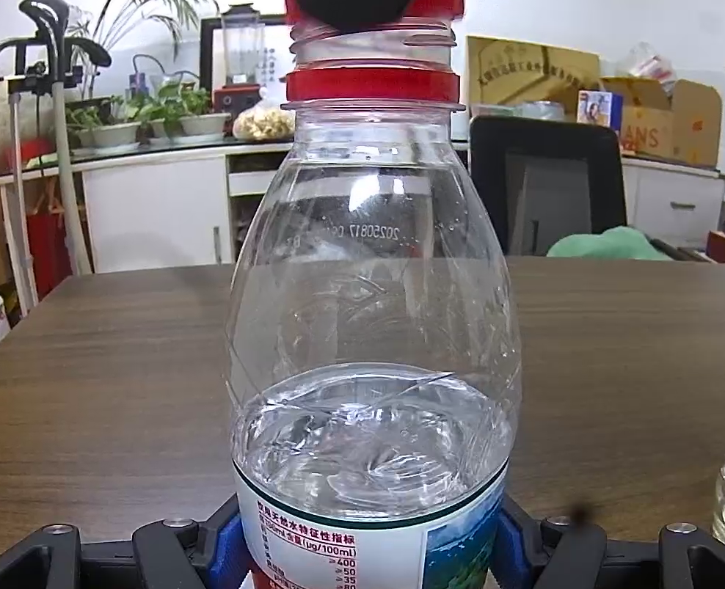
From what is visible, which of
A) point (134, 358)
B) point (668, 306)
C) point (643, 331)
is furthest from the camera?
point (668, 306)

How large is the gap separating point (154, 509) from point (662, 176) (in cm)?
183.6

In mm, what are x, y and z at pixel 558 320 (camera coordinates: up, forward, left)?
(-18, 414, -154)

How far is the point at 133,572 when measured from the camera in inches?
3.36

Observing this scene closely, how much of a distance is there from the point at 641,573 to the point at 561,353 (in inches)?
11.31

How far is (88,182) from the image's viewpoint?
138.0cm

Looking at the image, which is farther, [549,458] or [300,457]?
[549,458]

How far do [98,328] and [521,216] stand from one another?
1195mm

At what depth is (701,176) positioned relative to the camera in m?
1.613

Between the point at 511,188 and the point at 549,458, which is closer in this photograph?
the point at 549,458

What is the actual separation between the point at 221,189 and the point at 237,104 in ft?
1.251

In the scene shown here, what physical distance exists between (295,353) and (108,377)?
283mm

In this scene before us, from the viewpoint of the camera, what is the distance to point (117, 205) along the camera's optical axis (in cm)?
140.9

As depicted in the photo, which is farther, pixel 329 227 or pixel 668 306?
pixel 668 306

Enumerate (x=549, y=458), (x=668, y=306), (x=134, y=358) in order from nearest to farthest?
(x=549, y=458)
(x=134, y=358)
(x=668, y=306)

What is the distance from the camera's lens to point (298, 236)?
0.280ft

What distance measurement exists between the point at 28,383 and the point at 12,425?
54mm

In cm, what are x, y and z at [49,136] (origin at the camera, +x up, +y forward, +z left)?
(51.4, 144.8, 95.2)

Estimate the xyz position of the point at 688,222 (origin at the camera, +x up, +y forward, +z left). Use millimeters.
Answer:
(281, 1649, -1114)

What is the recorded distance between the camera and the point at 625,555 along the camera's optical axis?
0.085m

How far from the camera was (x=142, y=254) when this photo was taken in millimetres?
1459

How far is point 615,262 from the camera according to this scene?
589mm

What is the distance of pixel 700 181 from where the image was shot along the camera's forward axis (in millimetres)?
1617
